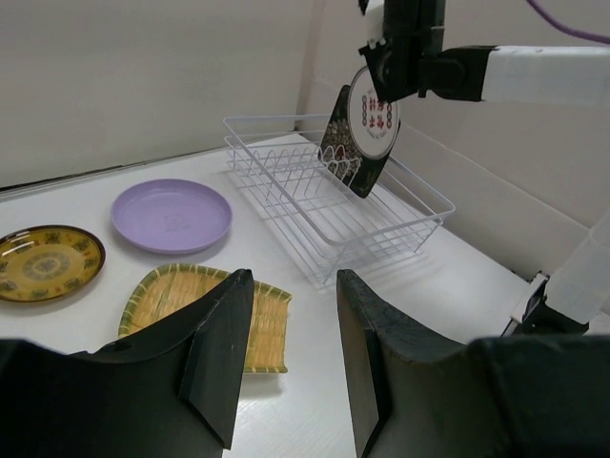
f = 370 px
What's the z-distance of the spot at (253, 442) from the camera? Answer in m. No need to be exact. 0.40 metres
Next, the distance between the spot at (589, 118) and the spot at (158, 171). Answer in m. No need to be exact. 0.81 metres
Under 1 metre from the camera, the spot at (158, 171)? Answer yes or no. yes
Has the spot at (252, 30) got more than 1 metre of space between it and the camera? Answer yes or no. no
